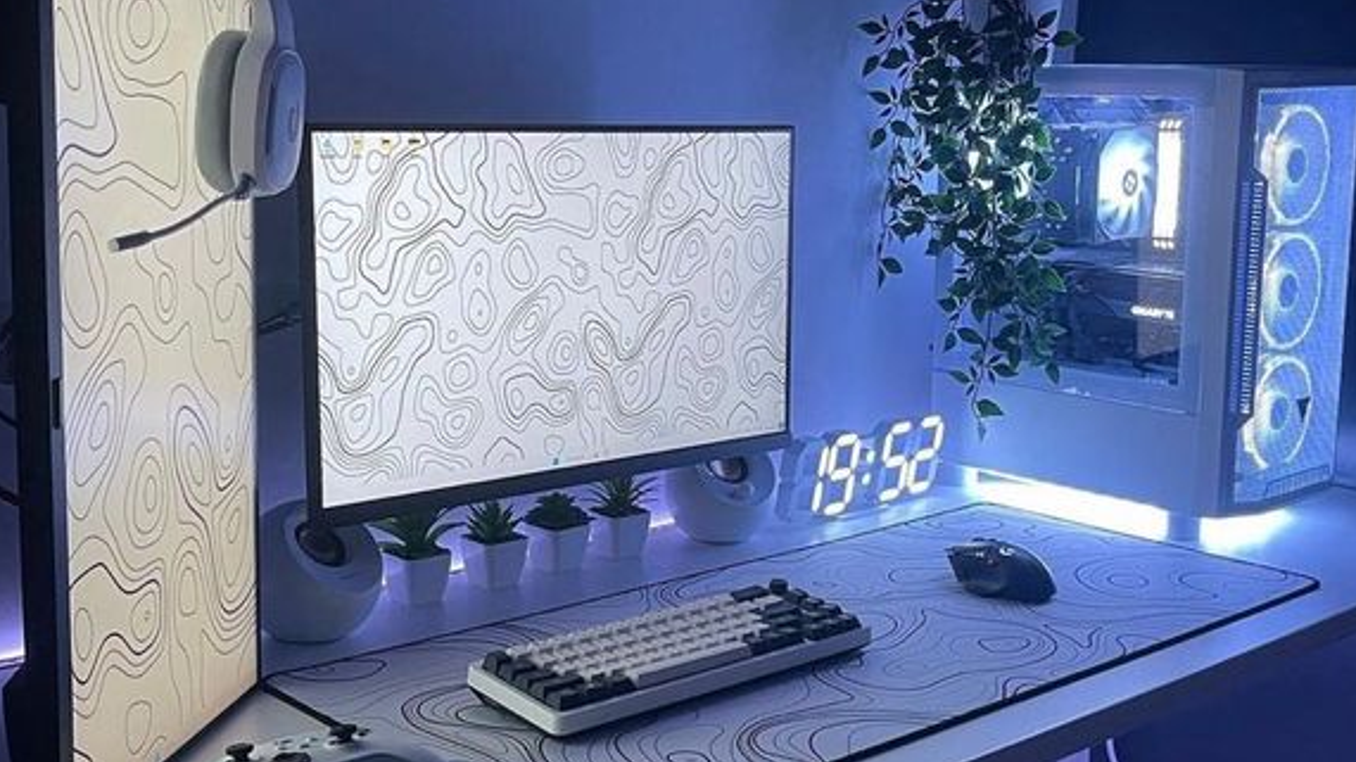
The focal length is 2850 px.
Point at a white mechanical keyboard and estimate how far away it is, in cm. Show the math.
Location: (663, 658)
Opposite edges: (483, 696), (853, 616)
Size in the image = sqrt((853 - 483)^2 + (696 - 616)^2) = 379 px
True size: about 30.4 cm
Distance from the camera = focal length * true size / size in the image = 2850 * 30.4 / 379 = 228.6 cm
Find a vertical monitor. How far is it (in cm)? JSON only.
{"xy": [124, 364], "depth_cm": 200.4}
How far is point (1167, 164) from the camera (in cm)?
278.4
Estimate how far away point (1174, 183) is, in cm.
277.7
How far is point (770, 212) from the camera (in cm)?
270.0
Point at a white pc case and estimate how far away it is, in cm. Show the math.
Location: (1193, 288)
Opposite edges: (1155, 502), (1231, 70)
Size in the image = sqrt((1231 - 1155)^2 + (502 - 70)^2) = 439 px
True size: about 43.7 cm
Distance from the camera = focal length * true size / size in the image = 2850 * 43.7 / 439 = 283.7 cm
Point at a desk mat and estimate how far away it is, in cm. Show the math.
Location: (801, 703)
Opposite edges: (295, 703), (1314, 582)
Size in the image = sqrt((1314 - 295)^2 + (703 - 582)^2) = 1026 px
True size: about 83.4 cm
Distance from the camera = focal length * true size / size in the image = 2850 * 83.4 / 1026 = 231.7 cm
